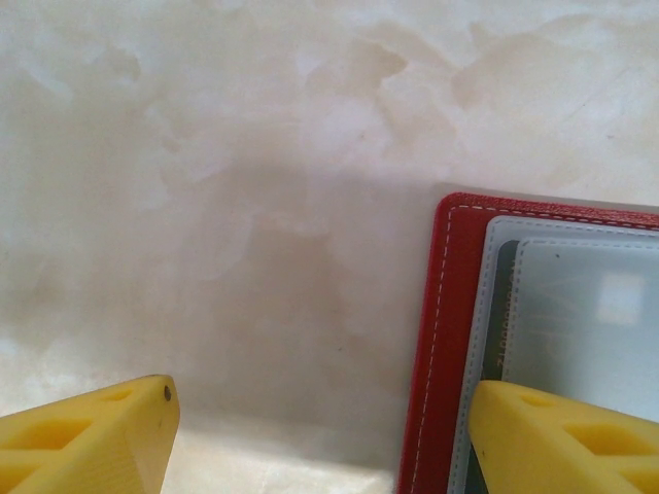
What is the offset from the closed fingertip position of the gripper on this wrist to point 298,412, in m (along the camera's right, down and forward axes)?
(-0.007, 0.009, 0.013)

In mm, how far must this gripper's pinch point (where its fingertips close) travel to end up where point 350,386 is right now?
12

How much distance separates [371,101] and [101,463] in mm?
92

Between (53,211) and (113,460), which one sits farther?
(53,211)

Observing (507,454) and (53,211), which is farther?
(53,211)

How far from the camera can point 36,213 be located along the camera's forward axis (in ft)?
0.373

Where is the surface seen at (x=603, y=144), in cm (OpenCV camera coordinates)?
(6.5, -2.4, 9.2)

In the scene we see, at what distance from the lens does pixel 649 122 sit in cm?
9.1

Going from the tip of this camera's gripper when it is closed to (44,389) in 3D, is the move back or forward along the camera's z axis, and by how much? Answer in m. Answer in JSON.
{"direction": "forward", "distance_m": 0.024}

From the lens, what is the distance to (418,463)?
102mm

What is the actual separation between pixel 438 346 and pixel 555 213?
0.041 meters

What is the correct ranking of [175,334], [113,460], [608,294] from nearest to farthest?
1. [113,460]
2. [608,294]
3. [175,334]

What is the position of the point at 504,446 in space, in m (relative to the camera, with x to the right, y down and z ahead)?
(0.036, 0.039, 0.080)

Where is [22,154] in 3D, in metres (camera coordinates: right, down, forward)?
(-0.085, -0.027, 0.113)

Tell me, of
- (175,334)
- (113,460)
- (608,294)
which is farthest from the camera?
(175,334)

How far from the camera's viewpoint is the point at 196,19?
10.4cm

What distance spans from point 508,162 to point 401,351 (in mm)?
53

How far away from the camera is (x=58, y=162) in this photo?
0.367ft

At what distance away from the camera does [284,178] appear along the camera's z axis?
0.103 metres

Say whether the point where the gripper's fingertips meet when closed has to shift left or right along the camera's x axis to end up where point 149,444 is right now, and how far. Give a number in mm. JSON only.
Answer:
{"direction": "left", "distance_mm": 36}

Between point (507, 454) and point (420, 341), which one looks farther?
point (420, 341)

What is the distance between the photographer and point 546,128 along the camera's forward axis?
0.308ft

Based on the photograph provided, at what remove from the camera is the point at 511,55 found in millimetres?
94

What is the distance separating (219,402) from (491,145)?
9.6 cm

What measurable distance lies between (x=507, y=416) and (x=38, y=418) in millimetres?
86

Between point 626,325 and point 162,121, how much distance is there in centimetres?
12.3

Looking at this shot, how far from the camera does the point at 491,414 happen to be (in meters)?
0.085
